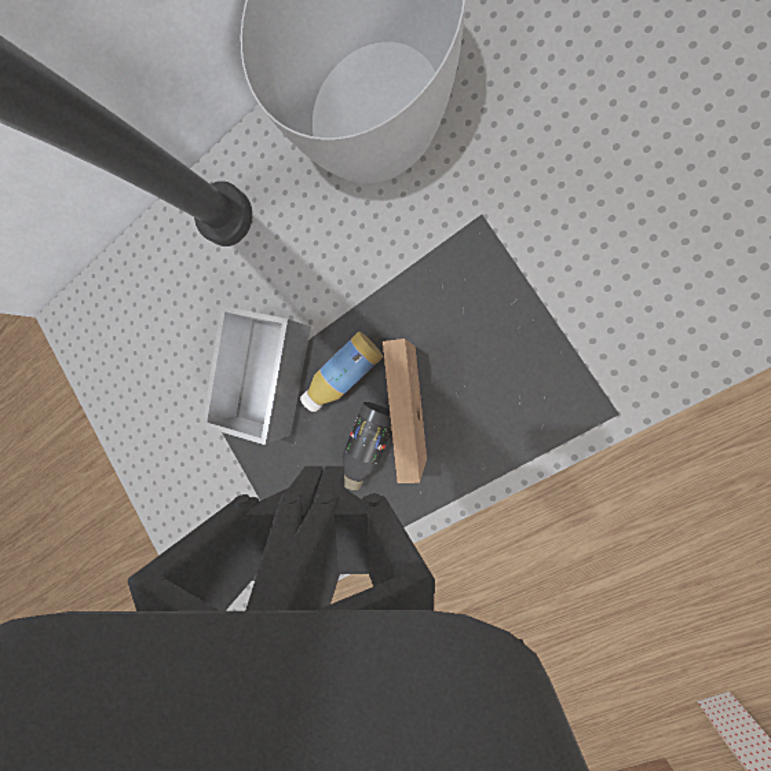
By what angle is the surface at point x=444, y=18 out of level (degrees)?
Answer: 76°
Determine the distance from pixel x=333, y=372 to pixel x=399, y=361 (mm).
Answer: 107mm
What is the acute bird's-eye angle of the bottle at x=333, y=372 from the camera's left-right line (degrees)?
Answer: 42°
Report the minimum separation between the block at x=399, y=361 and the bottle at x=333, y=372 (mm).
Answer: 18mm
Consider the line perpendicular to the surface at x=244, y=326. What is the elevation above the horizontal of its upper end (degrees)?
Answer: 1°
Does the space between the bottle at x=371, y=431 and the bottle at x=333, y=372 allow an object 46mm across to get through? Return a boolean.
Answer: false
